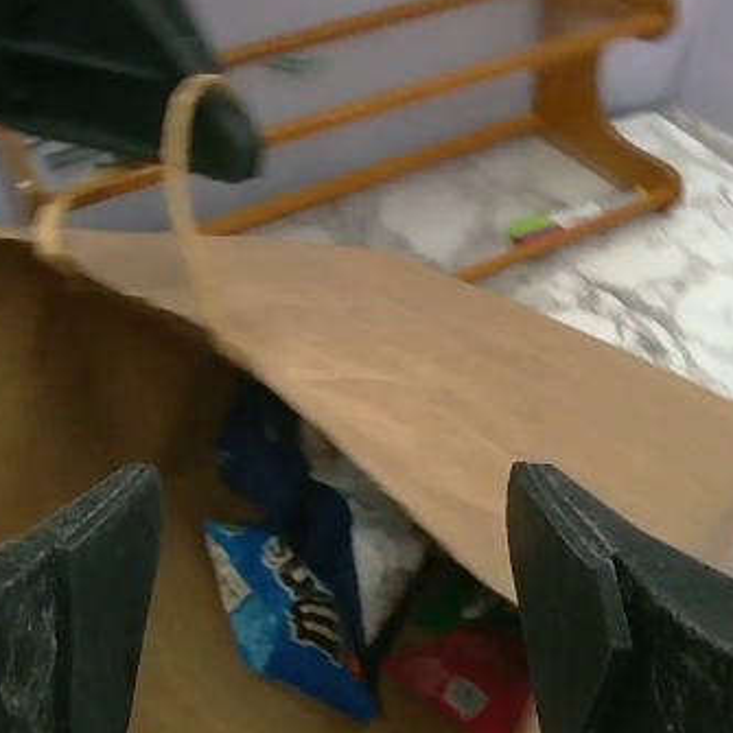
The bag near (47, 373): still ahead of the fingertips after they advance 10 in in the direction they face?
nope
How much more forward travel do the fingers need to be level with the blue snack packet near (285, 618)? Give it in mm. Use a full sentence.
Measured along the approach axis, the fingertips are short of the blue snack packet near (285, 618) by 79 mm.
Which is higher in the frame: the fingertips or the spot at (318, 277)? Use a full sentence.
The spot at (318, 277) is higher in the frame.
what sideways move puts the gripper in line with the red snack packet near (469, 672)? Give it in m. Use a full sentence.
The lateral shift required before the jaws line up with the red snack packet near (469, 672) is 0.051 m to the right.
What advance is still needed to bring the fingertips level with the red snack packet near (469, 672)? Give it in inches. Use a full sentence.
The gripper's remaining advance to be level with the red snack packet near (469, 672) is 2.4 in.
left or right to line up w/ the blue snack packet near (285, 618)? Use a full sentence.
To line up with the blue snack packet near (285, 618), the gripper must shift left.
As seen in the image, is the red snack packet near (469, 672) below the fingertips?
Yep.
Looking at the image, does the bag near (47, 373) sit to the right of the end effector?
nope
